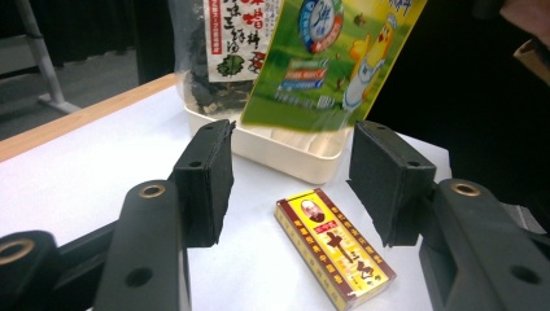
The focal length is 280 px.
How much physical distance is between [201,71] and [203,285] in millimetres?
252

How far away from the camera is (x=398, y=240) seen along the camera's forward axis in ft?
0.296

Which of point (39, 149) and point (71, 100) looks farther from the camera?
point (71, 100)

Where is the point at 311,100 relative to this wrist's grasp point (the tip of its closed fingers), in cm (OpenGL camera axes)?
(2.2, 3.5, -9.3)

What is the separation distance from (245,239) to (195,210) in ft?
0.708

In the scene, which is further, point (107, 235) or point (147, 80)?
point (147, 80)

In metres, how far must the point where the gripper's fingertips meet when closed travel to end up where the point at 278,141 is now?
0.261

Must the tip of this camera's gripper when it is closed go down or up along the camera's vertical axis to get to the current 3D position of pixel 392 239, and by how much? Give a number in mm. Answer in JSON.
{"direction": "down", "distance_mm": 31}

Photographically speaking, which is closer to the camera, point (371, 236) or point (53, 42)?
point (371, 236)

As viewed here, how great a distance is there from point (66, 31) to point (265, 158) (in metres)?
2.345

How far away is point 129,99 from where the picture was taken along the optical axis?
1.636ft

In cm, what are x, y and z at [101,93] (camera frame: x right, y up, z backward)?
(-112.1, 40.1, -181.2)

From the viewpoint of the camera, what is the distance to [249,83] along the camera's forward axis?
0.389 metres

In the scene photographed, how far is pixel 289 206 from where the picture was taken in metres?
0.300

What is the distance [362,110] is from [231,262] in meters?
0.185

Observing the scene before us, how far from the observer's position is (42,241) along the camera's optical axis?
0.204 feet

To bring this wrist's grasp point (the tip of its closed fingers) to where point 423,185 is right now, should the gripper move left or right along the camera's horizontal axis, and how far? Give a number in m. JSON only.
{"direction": "right", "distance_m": 0.039}

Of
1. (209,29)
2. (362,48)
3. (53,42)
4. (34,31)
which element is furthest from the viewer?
(53,42)

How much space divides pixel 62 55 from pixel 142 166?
2.265 metres

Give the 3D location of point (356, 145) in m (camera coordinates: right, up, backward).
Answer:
(0.032, 0.004, -0.113)

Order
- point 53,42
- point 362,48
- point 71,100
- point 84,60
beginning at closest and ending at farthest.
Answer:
1. point 362,48
2. point 71,100
3. point 53,42
4. point 84,60

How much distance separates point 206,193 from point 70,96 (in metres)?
2.102

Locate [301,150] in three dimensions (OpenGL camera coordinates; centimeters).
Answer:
(3.1, 0.6, -33.2)

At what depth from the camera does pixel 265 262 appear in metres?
0.268

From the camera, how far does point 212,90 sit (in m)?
0.377

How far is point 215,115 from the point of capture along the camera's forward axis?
1.324ft

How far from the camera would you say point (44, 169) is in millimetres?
327
